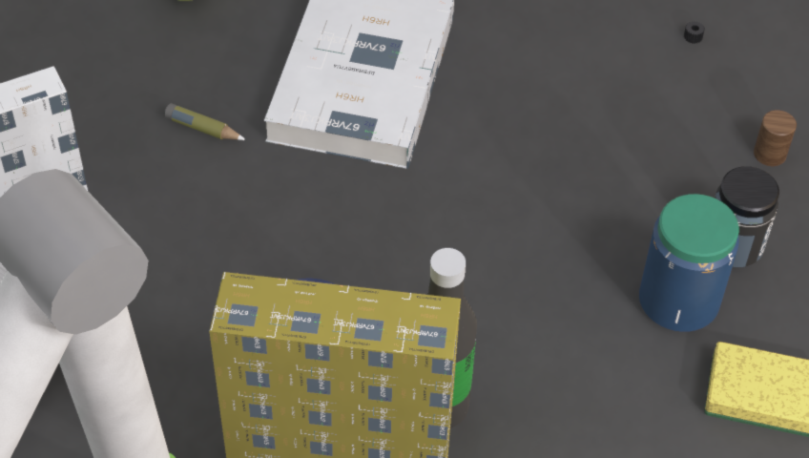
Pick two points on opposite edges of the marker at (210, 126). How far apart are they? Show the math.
Real span ≈ 9.2 cm
Edge pixels: (166, 110), (243, 139)
Apparent span = √((243 - 166)² + (139 - 110)²) = 82 px
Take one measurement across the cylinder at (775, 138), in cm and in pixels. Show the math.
Real span ≈ 3.5 cm
Edge pixels: (758, 133), (790, 143)
Apparent span = √((790 - 758)² + (143 - 133)²) = 34 px
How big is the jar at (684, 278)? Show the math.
Real span ≈ 14.4 cm
Edge pixels: (672, 330), (706, 195)
Apparent span = √((706 - 672)² + (330 - 195)²) = 139 px
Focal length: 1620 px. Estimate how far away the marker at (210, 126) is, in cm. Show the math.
Depth = focal length × real span / apparent span = 1620 × 9.2 / 82 = 181.8 cm
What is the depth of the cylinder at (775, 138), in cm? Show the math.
Depth = focal length × real span / apparent span = 1620 × 3.5 / 34 = 166.8 cm
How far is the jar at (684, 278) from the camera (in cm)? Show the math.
Depth = focal length × real span / apparent span = 1620 × 14.4 / 139 = 167.8 cm
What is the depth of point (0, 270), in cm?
164.5
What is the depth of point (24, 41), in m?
1.855
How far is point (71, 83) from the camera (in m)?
1.817
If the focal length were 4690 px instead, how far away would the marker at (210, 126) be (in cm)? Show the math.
Depth = focal length × real span / apparent span = 4690 × 9.2 / 82 = 526.2 cm
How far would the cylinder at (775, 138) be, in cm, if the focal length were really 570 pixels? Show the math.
Depth = focal length × real span / apparent span = 570 × 3.5 / 34 = 58.7 cm
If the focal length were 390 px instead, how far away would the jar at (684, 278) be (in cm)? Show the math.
Depth = focal length × real span / apparent span = 390 × 14.4 / 139 = 40.4 cm
